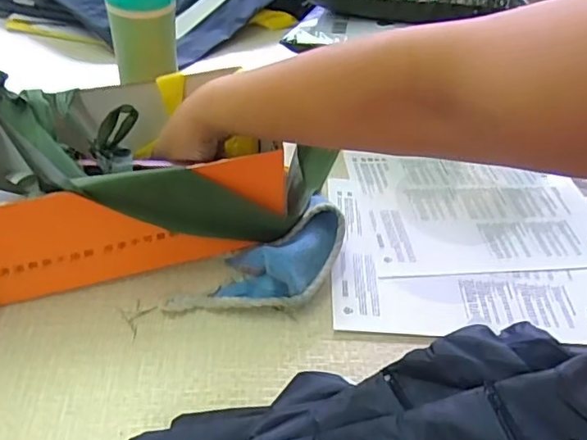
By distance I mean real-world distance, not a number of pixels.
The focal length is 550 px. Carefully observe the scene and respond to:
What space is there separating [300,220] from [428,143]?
0.21 m

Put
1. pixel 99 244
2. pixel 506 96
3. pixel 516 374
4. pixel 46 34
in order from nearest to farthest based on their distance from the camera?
pixel 506 96, pixel 516 374, pixel 99 244, pixel 46 34

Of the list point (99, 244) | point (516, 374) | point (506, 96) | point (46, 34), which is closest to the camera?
point (506, 96)

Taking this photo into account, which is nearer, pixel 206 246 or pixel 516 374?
pixel 516 374

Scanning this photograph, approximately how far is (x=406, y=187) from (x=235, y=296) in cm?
26.6

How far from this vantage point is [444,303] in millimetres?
534

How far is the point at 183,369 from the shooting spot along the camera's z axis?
1.518ft

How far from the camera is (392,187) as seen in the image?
0.66 meters

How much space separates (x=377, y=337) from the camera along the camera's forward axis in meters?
0.50

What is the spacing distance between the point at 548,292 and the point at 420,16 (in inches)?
15.59

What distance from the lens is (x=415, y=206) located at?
0.64 metres

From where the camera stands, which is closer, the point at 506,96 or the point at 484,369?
the point at 506,96

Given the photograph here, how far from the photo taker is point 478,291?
0.55 metres

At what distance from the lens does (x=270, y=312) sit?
0.51 m

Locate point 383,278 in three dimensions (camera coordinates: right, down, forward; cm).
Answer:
(8.9, 5.8, 54.9)

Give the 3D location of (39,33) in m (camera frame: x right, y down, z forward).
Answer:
(-0.384, -0.283, 0.842)

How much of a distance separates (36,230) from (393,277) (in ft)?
1.07

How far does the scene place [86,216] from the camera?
1.469 ft

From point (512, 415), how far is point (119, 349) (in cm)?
31.2

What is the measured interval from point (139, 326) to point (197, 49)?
19.68 inches

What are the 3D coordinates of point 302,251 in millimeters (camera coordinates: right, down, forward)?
(8, 29, 510)

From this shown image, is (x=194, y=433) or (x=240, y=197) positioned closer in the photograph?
(x=194, y=433)

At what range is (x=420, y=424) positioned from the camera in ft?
1.15
